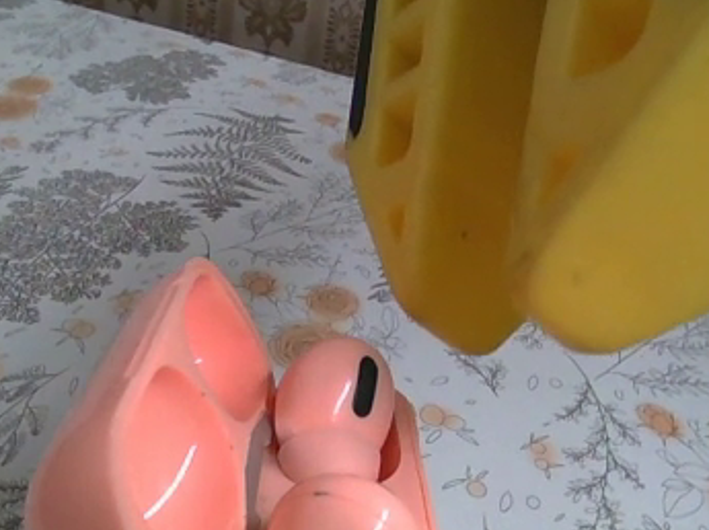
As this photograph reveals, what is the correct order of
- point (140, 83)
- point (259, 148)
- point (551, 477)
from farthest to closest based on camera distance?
point (140, 83) > point (259, 148) > point (551, 477)

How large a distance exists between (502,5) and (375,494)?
0.236 feet

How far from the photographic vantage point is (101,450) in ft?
0.194

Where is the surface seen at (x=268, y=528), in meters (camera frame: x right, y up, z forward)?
(-0.008, -0.025, 0.073)

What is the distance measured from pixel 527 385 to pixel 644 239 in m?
0.306

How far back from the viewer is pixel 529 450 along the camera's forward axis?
0.335 m

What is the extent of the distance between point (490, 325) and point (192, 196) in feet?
1.281

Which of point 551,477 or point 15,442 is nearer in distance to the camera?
point 15,442

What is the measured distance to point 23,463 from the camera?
0.944ft

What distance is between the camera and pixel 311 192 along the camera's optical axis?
0.500m

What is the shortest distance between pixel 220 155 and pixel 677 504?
1.123ft

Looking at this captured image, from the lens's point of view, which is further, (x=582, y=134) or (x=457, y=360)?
(x=457, y=360)

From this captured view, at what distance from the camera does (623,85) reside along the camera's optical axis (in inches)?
2.93

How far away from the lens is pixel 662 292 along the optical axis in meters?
0.081

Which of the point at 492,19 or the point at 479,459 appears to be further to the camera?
the point at 479,459

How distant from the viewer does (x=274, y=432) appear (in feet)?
0.320

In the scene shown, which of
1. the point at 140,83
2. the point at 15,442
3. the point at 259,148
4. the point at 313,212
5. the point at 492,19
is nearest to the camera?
the point at 492,19

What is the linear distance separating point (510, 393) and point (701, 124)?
30.5 centimetres

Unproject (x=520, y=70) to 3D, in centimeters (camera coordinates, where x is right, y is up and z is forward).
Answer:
(2.2, 2.6, 11.2)

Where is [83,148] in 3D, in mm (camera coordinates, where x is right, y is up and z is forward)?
(-170, 72, 503)

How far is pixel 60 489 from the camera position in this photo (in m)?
0.059

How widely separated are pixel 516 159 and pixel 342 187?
1.327ft

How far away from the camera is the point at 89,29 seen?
68.6 centimetres
